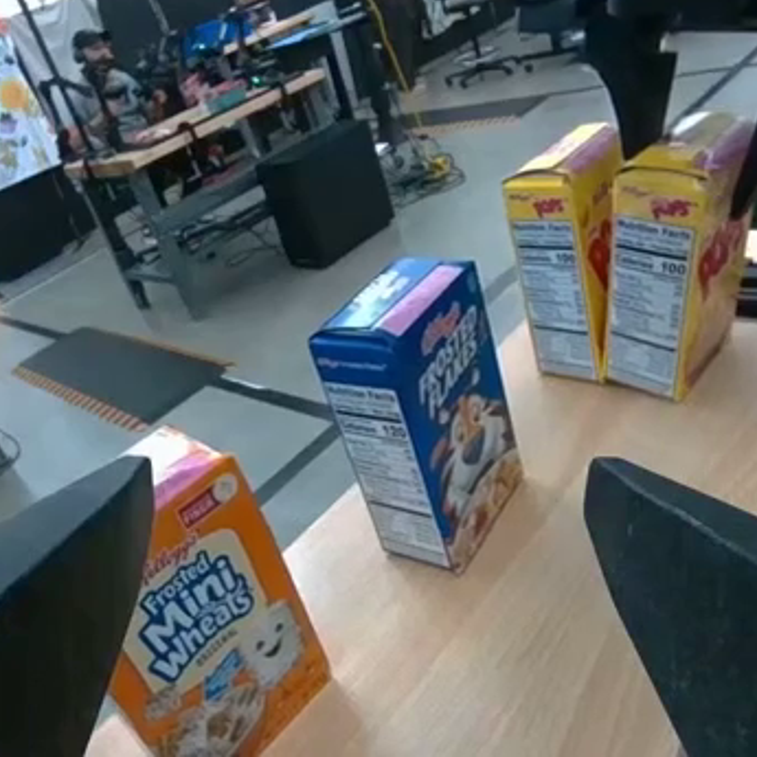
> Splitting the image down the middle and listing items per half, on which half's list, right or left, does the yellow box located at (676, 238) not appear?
left
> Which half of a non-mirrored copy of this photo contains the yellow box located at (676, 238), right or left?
right
